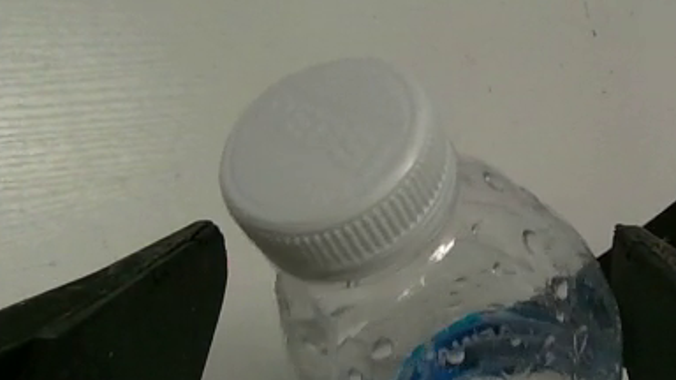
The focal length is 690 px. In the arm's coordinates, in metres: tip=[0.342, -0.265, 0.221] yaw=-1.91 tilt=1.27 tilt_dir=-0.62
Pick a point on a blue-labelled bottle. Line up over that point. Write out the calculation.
Blue-labelled bottle: at (418, 331)
Going straight down, the gripper lands at: (414, 239)
Offset right in the image ≈ -0.003 m
Offset up in the image ≈ -0.019 m
Image right, in the arm's axes = (cos(yaw), sin(yaw)) = (cos(-1.91), sin(-1.91)) = (-0.333, -0.943)
Image up, in the arm's axes = (-sin(yaw), cos(yaw)) = (0.943, -0.333)
Move = offset right · image right + offset up · image up = -0.003 · (-0.333, -0.943) + (-0.019) · (0.943, -0.333) = (-0.017, 0.009) m
New position = tip + move = (0.342, -0.265) + (-0.017, 0.009) = (0.325, -0.256) m
Length of the move = √((-0.017)² + 0.009²) = 0.019 m
Lined up already (within 0.02 m)? 0.019 < 0.02, so yes
